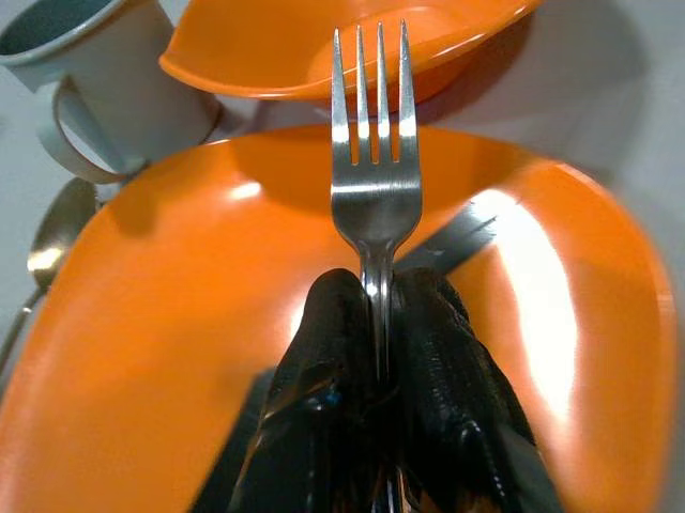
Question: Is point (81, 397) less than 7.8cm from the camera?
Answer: No

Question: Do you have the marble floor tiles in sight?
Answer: No

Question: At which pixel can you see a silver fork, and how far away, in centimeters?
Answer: (376, 197), 11cm

